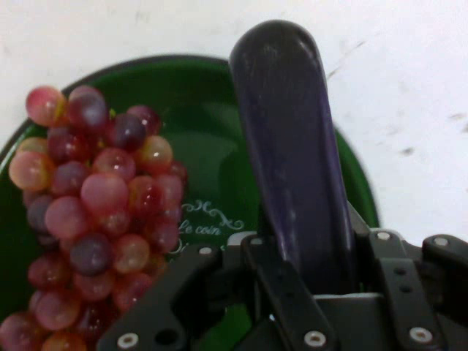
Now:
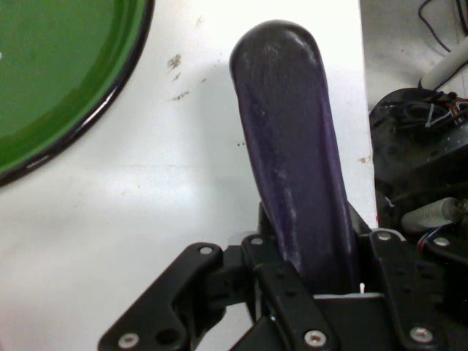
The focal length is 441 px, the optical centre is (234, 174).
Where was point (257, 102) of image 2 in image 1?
moved
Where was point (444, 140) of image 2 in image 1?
out of view
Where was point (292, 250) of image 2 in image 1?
moved
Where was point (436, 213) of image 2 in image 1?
out of view
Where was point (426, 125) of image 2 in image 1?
out of view
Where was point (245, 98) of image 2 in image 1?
moved
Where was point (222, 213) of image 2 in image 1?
out of view
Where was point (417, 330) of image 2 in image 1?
on the gripper
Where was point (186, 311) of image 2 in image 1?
on the gripper
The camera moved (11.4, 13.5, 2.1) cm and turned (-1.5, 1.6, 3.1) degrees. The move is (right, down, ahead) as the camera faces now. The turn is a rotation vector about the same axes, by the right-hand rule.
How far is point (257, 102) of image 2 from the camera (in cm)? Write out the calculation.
In image 1: it moved, so can't triangulate
Depth by eye ≈ 16.7 cm
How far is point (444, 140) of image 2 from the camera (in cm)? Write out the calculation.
In image 1: out of view, so can't triangulate
Depth by eye ≈ 67.1 cm
